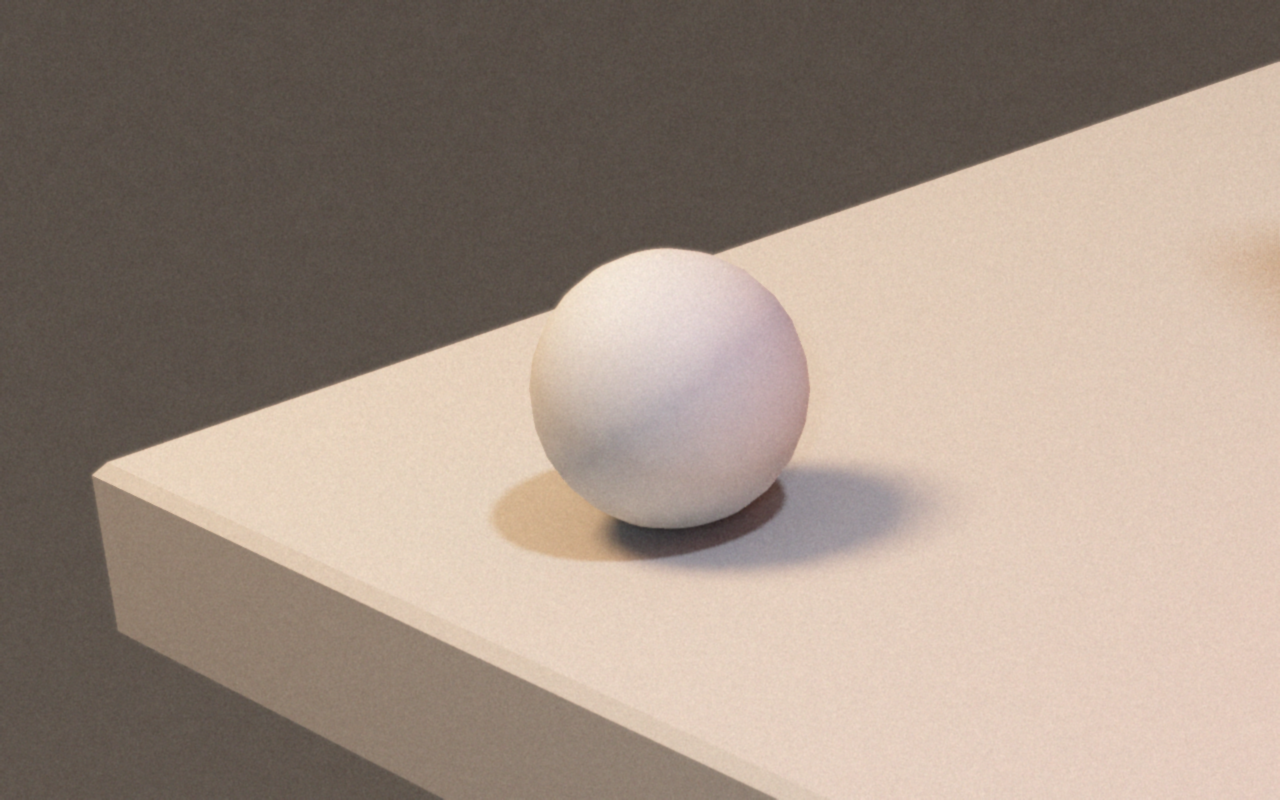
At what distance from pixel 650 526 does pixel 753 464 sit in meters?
0.02

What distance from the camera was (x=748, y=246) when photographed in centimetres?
90.4

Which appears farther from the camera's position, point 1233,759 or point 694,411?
point 694,411

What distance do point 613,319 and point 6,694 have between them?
2.15 metres

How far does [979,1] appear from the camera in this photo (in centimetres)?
385.9

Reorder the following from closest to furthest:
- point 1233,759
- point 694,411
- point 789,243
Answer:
1. point 1233,759
2. point 694,411
3. point 789,243

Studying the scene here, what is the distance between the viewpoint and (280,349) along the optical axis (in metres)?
3.35

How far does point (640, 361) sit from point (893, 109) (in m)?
2.89

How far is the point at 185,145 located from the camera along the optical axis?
12.370 feet

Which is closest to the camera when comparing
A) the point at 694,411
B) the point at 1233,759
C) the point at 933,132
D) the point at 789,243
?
the point at 1233,759

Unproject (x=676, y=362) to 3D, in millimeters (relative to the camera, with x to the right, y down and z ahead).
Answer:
(5, -5, 767)

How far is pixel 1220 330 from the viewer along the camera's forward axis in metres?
0.84

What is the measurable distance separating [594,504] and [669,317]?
3.2 centimetres

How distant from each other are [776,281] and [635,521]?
112 mm

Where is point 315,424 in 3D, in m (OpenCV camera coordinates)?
(-0.050, 0.004, 0.850)

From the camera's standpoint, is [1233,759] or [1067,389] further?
[1067,389]

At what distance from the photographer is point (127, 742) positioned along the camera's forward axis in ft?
9.20

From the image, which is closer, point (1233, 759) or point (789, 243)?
point (1233, 759)

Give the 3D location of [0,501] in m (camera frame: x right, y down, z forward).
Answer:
(-0.365, 0.058, 3.158)

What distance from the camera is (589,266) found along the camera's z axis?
11.228ft

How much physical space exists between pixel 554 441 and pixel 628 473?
13 mm

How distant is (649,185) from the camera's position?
356.0 cm

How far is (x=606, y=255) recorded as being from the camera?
11.280ft
